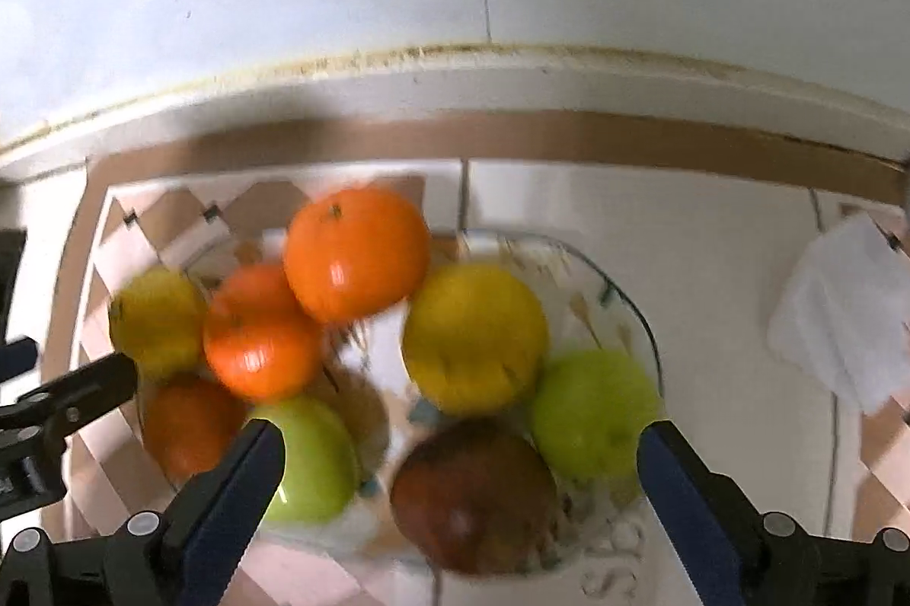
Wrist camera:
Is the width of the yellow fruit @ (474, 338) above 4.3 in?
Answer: Nope
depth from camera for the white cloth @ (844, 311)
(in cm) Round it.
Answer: Somewhere near 21 cm.
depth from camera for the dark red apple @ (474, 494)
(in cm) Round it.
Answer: Estimated at 16 cm.
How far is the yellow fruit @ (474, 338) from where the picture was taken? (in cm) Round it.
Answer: About 17 cm from the camera.
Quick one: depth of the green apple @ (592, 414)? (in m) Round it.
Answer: The depth is 0.16 m.
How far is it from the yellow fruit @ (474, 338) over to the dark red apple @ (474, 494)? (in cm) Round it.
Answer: I'd say 6 cm.
